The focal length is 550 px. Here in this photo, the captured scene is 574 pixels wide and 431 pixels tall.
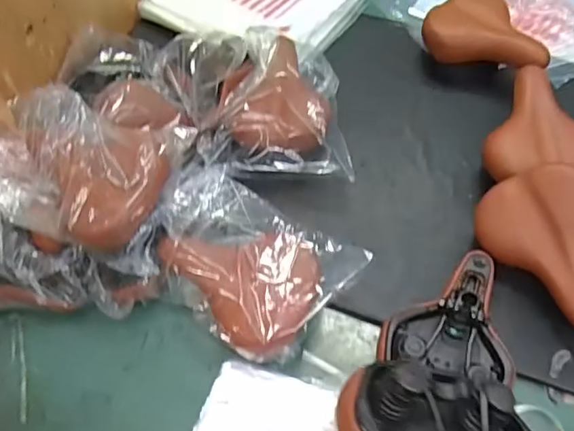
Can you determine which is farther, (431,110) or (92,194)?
(431,110)

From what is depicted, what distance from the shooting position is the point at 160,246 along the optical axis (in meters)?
0.853

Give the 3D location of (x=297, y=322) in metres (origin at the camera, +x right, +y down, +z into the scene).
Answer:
(0.015, 0.153, 0.785)

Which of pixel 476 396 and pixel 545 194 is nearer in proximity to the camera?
pixel 476 396

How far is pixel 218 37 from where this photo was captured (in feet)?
3.616

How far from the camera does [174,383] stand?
84.2cm

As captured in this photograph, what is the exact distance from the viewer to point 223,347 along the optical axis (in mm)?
856

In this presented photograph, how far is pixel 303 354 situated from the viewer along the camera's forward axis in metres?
0.847

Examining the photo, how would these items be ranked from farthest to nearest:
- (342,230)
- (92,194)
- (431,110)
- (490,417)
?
1. (431,110)
2. (342,230)
3. (92,194)
4. (490,417)

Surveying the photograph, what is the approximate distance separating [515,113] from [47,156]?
0.773 m

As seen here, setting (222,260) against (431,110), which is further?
(431,110)

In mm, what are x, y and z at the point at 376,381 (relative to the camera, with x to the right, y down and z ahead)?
(89, 165, 543)

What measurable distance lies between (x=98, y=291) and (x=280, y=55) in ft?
1.725

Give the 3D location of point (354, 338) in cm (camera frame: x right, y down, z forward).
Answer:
(10.7, 19.3, 86.3)

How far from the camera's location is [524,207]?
0.817 meters

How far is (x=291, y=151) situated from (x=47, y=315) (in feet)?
1.606

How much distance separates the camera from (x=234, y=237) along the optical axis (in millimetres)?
866

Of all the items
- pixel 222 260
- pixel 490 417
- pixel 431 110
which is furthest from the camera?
pixel 431 110

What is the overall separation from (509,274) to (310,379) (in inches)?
14.05

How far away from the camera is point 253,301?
0.787 meters

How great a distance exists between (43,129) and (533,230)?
73.0cm

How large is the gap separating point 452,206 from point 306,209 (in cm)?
25.4

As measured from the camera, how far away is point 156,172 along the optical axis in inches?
31.81
